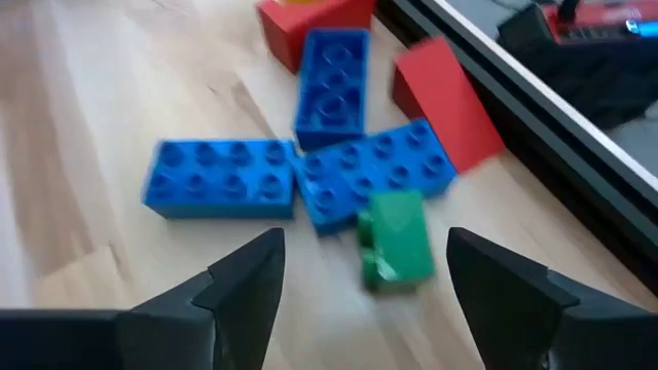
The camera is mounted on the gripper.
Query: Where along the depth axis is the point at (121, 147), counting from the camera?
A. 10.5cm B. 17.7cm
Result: B
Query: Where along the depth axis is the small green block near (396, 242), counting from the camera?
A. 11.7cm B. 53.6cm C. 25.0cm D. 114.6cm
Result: A
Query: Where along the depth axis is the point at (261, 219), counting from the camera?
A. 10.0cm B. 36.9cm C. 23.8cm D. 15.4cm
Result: D
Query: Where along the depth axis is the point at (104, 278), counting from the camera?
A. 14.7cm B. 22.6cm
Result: A
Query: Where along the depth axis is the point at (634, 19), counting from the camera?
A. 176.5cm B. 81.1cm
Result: B
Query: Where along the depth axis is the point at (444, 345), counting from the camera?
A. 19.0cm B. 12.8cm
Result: B
